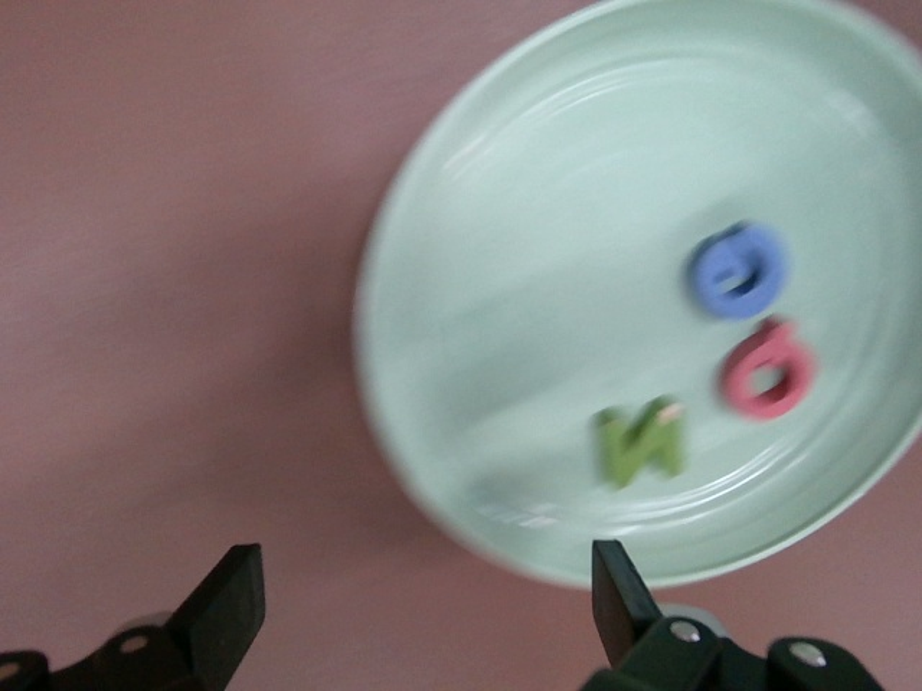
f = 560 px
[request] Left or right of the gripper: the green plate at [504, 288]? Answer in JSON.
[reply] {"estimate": "right"}
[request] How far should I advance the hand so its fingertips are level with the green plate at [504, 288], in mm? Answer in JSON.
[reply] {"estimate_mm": 35}
